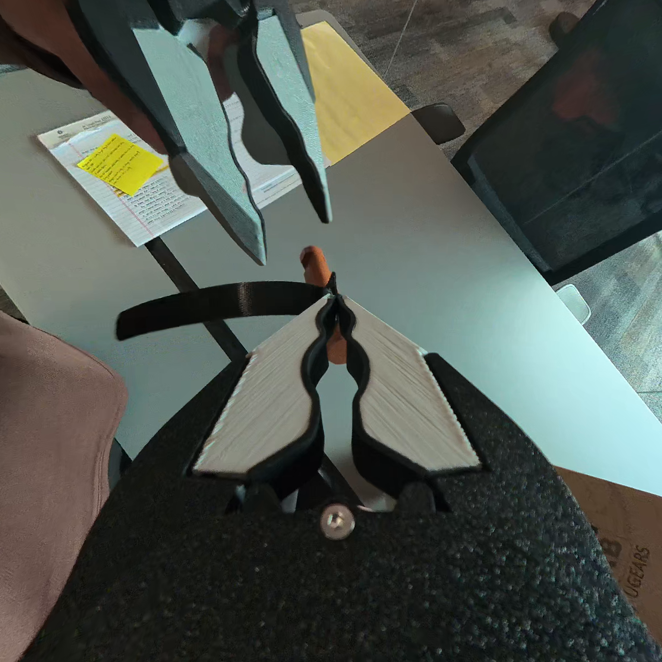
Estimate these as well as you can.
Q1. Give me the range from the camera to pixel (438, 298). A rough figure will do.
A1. 21 in

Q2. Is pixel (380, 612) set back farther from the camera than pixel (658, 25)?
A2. no

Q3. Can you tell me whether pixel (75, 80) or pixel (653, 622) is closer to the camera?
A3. pixel (75, 80)

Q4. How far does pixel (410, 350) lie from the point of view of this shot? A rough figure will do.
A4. 4 in

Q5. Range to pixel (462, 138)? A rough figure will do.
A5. 70 in

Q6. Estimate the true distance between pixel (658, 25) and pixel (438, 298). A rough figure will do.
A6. 25 in

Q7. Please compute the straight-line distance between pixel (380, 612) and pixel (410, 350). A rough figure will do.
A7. 3 in

